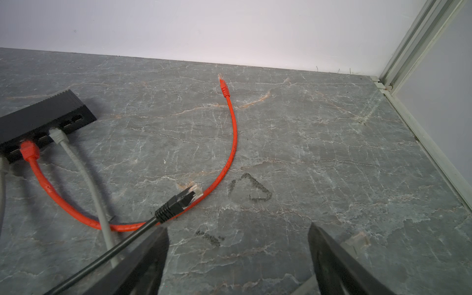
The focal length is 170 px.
| the loose black plug @ column 184, row 198 offset from gripper (L/R) (centimetres; positive means right) | -4.6 |
| camera depth of the loose black plug @ column 184, row 198 (centimetres) | 14.5 |
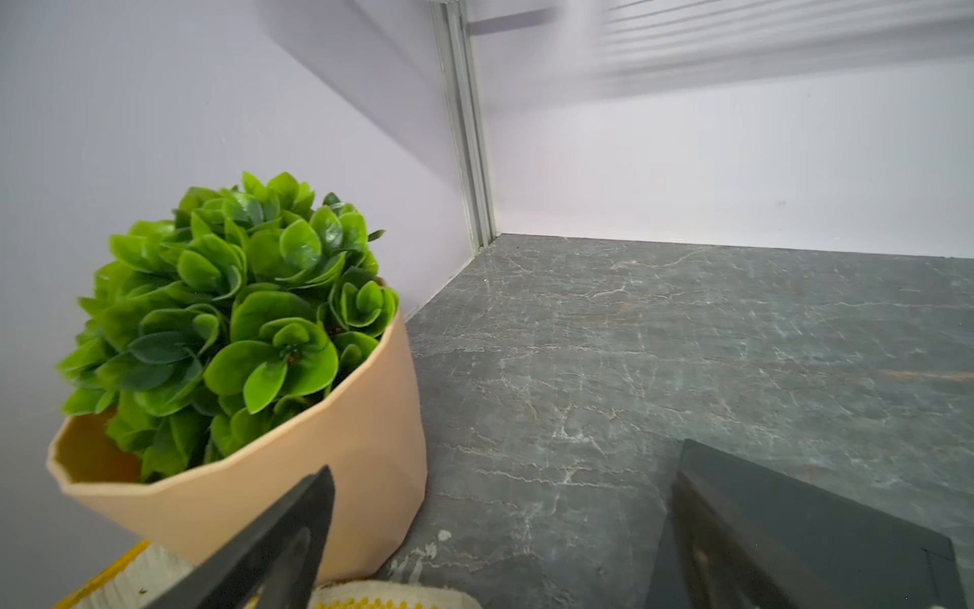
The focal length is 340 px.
| the yellow cloth @ column 132, row 580 offset from gripper (L/R) (centimetres; count right as positive) | -19.0 |
| camera depth of the yellow cloth @ column 132, row 580 (centimetres) | 18.2 |
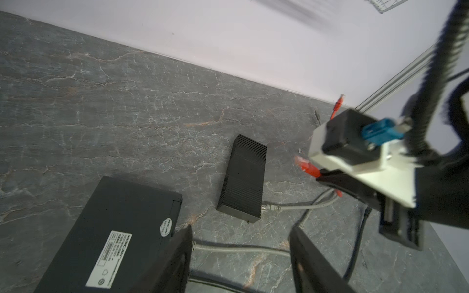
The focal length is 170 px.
| the red plug @ column 307, row 167 offset from gripper (L/R) (centimetres; count right as positive) | 9.7 |
| camera depth of the red plug @ column 307, row 167 (centimetres) | 22.4 |
